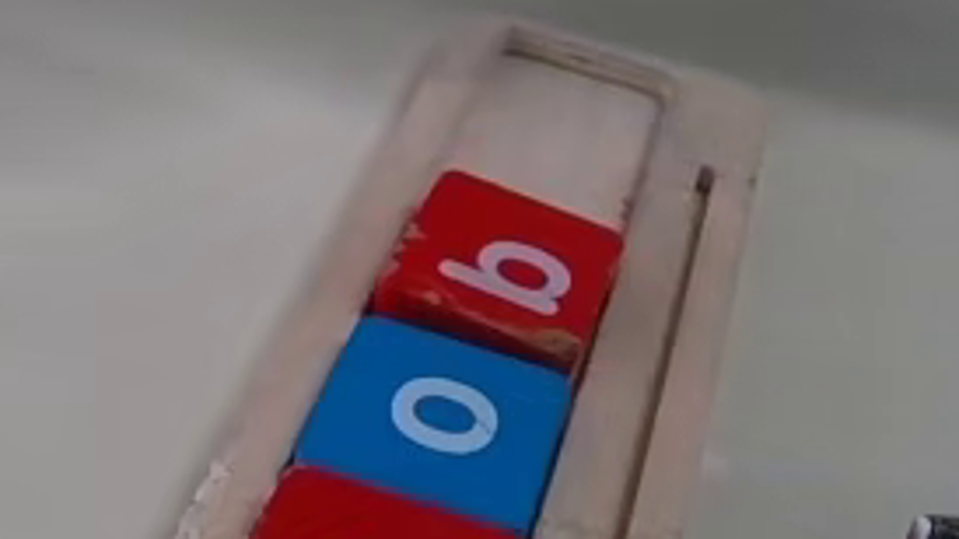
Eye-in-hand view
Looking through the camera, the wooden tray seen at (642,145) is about 24.7 cm away.
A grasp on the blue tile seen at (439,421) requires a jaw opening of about 3.1 cm.
